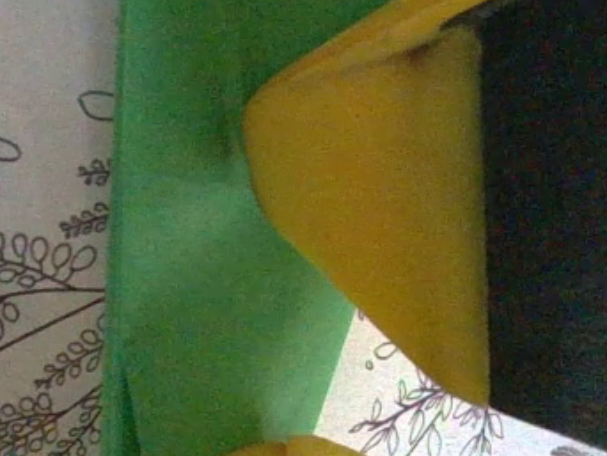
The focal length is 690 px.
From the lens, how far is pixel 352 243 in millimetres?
72

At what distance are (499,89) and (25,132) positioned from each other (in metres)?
0.05

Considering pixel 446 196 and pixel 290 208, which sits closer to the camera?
pixel 446 196

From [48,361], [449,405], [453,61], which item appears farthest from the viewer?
[449,405]

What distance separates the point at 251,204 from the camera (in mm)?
92

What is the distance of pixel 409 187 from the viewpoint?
0.06m

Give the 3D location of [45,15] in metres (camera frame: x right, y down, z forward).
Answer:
(-0.028, -0.023, 0.074)

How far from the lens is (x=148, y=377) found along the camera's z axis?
0.09m

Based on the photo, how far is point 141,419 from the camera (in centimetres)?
8.8

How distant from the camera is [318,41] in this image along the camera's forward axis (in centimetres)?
9.5

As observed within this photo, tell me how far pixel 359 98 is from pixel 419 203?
1.1 centimetres

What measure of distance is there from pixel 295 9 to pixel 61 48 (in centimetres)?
3.2

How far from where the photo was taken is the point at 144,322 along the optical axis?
8.6 cm

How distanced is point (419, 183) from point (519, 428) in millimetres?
97

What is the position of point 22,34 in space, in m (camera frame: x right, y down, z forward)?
(-0.030, -0.021, 0.073)

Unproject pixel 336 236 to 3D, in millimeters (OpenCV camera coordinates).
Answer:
(3, 1, 74)

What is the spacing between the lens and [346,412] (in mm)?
111

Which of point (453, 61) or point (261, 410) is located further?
point (261, 410)

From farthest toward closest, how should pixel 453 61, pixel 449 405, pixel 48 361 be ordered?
pixel 449 405 > pixel 48 361 > pixel 453 61

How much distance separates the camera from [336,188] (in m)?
0.07

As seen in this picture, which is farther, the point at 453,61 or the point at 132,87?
the point at 132,87

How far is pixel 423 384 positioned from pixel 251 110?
63mm

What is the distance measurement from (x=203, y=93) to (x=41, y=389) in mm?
41
